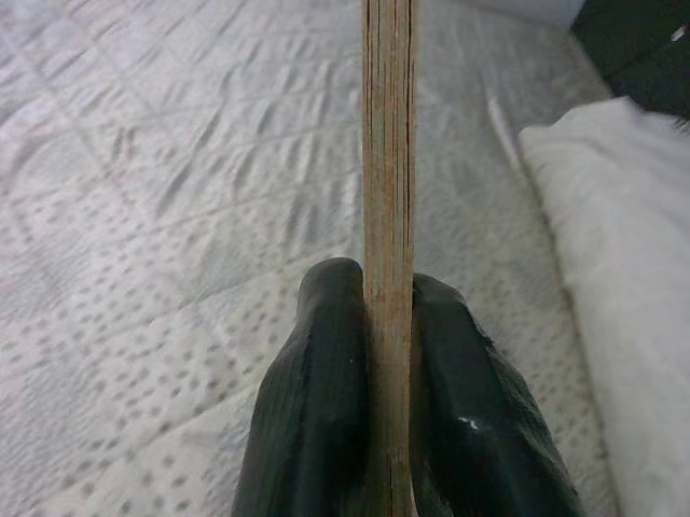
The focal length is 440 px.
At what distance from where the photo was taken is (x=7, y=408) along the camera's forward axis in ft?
1.087

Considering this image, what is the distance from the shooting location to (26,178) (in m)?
0.477

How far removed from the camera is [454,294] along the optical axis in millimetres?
81

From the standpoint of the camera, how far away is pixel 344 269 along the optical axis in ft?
0.290

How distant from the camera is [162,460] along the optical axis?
33.3 centimetres

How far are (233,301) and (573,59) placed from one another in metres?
1.120

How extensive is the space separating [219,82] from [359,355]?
0.712 metres

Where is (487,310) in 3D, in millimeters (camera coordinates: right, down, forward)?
(163, 61, 515)

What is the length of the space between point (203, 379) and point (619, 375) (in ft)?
1.244

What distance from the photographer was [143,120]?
583mm

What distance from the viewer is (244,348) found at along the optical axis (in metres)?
0.406

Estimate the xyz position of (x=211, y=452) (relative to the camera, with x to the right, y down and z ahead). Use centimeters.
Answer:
(-10.8, 15.3, 34.4)

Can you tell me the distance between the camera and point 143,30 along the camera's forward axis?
0.731 m

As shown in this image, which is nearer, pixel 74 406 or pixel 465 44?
pixel 74 406

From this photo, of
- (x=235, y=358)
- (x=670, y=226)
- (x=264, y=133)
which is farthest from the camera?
(x=264, y=133)

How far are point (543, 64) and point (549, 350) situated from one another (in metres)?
0.841

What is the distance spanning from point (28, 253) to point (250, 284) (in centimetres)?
21.1

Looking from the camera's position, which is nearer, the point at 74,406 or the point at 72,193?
the point at 74,406

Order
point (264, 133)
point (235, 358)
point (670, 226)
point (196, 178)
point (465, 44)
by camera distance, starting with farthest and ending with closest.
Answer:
1. point (465, 44)
2. point (264, 133)
3. point (196, 178)
4. point (670, 226)
5. point (235, 358)

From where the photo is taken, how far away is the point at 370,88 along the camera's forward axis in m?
0.078

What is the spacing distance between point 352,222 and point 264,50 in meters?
0.433

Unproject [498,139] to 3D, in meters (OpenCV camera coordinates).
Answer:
(0.270, -0.216, 0.788)

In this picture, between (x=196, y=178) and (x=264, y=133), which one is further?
(x=264, y=133)
